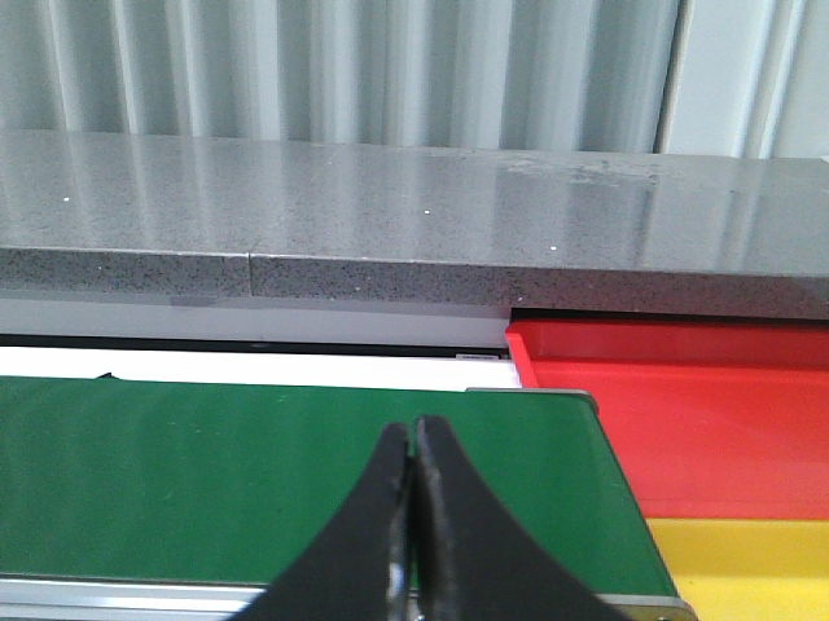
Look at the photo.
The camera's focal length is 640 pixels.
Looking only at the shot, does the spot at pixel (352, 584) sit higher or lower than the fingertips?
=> Lower.
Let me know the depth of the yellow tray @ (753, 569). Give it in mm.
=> 341 millimetres.
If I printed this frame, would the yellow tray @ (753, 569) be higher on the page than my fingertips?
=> No.
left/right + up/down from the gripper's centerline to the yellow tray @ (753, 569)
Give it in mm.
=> Right by 178 millimetres; down by 185 millimetres.
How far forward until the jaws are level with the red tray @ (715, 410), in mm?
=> 336 millimetres.
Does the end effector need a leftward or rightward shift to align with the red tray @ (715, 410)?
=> Right.
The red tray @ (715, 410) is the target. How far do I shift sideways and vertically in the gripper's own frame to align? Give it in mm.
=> Right by 229 millimetres; down by 185 millimetres.
